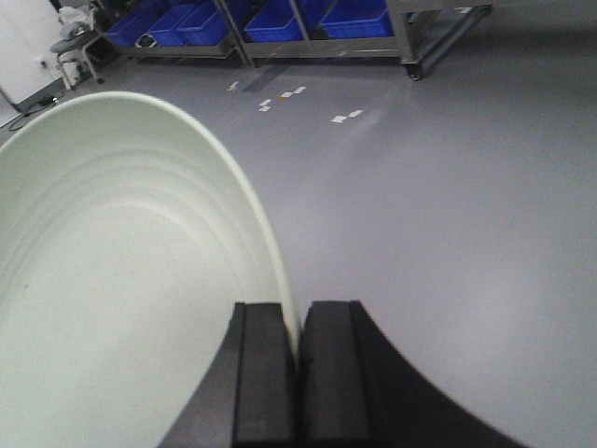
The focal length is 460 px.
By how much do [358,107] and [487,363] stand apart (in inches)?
54.29

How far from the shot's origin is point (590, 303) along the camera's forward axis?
3.629ft

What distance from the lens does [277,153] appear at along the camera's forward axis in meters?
2.191

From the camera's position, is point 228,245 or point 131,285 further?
point 131,285

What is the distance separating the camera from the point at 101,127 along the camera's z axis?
0.190 meters

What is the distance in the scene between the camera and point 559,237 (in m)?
1.264

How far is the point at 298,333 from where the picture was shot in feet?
0.344

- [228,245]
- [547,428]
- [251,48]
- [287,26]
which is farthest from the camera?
[251,48]

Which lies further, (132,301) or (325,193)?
(325,193)

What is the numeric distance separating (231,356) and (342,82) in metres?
2.450

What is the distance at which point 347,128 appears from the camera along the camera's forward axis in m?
2.090

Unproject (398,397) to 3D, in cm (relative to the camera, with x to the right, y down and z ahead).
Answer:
(1.7, 3.1, 7.8)

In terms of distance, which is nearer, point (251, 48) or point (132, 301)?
point (132, 301)

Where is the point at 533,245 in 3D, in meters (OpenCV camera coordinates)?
(0.649, 0.096, 1.281)

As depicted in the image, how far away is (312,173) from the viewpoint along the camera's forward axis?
6.419 feet

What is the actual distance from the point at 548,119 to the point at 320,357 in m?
1.774

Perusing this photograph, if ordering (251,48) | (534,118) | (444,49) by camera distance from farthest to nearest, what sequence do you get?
(251,48) > (444,49) > (534,118)

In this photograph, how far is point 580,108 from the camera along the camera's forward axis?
1577 millimetres

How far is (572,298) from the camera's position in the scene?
44.60 inches

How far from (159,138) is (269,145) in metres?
2.119

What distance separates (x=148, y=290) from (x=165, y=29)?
383.1 cm

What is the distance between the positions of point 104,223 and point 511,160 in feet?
5.131

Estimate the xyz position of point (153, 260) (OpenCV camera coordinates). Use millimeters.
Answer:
(-62, 22, 201)
